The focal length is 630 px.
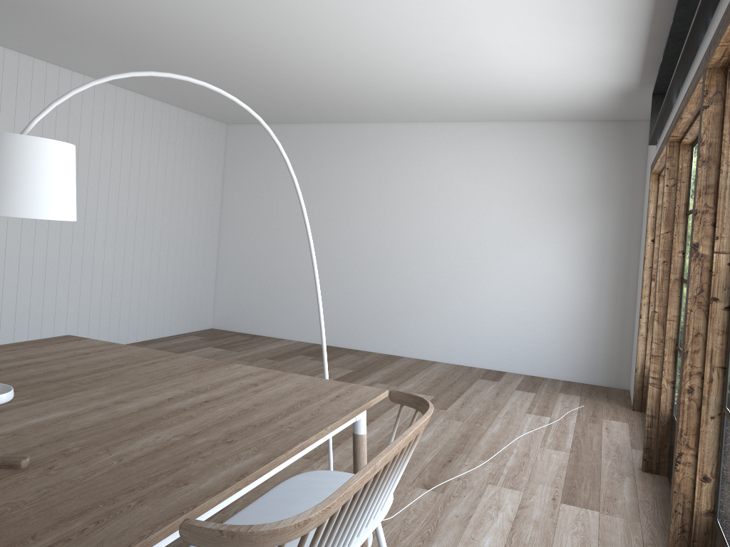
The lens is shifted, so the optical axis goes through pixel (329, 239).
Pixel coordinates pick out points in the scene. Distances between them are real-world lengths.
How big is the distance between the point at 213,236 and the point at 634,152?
17.3ft

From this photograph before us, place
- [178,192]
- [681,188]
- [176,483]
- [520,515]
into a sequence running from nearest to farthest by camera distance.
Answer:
1. [176,483]
2. [520,515]
3. [681,188]
4. [178,192]

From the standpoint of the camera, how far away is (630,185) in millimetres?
6663

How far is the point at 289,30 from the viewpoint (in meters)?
4.50

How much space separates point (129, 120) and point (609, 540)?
5.99 m

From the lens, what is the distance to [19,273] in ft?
19.1

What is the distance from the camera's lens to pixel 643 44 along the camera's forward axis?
4.28 m

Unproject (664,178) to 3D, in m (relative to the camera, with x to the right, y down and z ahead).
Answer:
(2.20, -0.40, 4.12)

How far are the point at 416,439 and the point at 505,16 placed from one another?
2844 millimetres

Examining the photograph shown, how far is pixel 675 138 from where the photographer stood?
3.99 m

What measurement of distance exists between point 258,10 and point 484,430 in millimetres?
3460

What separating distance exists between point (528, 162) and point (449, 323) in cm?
206

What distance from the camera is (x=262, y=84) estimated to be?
6.22 metres

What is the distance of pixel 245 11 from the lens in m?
4.17

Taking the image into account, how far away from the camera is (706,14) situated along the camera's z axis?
2426 mm

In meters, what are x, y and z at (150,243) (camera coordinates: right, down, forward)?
(-2.11, 0.04, 7.44)

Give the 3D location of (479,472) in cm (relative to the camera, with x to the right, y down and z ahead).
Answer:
(94, 144, 390)

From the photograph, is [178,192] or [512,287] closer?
[512,287]

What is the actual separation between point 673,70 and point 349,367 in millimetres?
4103

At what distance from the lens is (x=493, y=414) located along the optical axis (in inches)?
207

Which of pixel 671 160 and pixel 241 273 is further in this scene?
pixel 241 273

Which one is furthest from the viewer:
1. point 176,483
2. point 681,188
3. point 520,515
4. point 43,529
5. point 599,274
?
point 599,274

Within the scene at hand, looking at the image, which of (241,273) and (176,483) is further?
(241,273)
